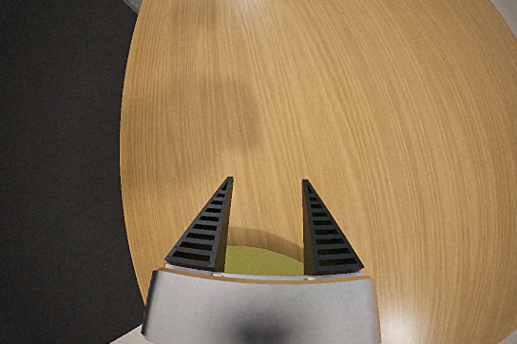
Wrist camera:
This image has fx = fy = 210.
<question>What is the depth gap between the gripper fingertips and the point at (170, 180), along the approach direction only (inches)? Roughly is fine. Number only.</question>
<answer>3</answer>
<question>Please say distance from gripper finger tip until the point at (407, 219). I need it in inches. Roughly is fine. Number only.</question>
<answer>7</answer>
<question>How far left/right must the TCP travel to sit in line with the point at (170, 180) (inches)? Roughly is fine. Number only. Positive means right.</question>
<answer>-5</answer>
